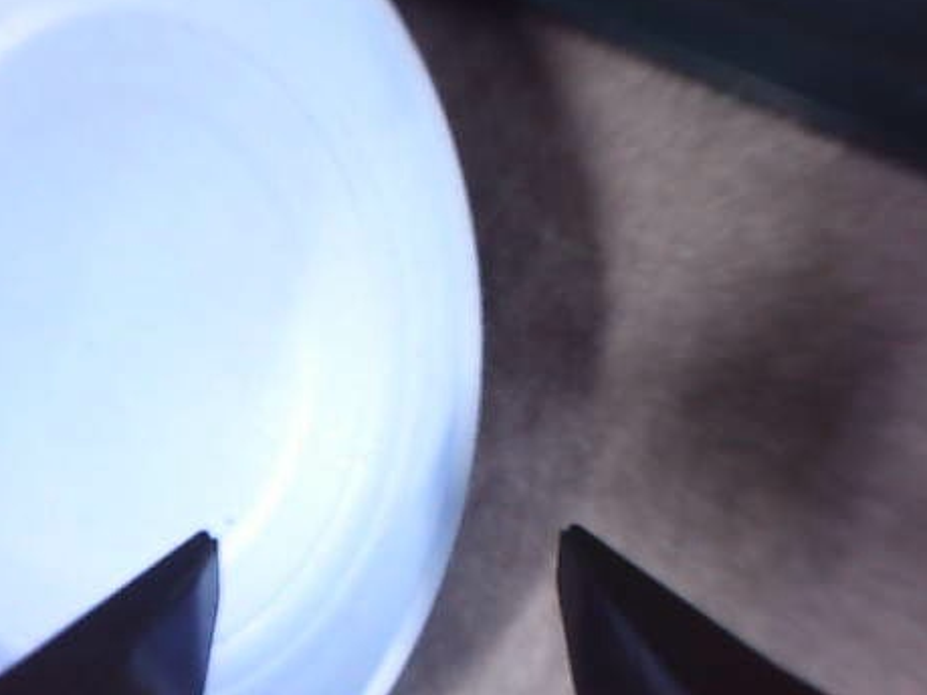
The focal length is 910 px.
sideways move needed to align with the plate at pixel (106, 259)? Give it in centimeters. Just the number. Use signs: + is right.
-6.0
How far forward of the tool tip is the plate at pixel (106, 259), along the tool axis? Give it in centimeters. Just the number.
8.3
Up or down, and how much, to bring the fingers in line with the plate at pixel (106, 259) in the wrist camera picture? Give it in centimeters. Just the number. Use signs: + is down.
-1.8
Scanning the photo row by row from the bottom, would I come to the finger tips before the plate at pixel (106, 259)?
yes
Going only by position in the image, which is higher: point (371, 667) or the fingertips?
the fingertips
